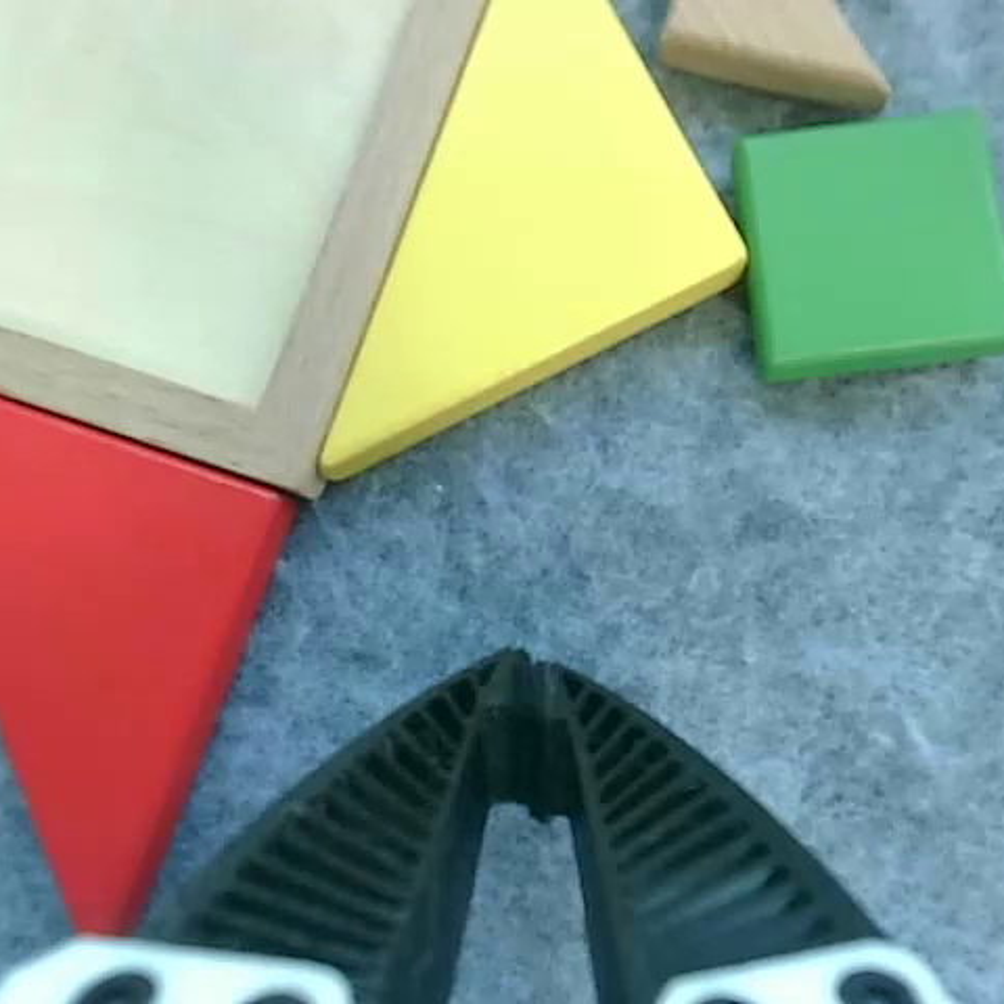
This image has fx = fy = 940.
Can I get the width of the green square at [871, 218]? I'd say 34 mm.
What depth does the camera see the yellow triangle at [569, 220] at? Maybe 134 mm.
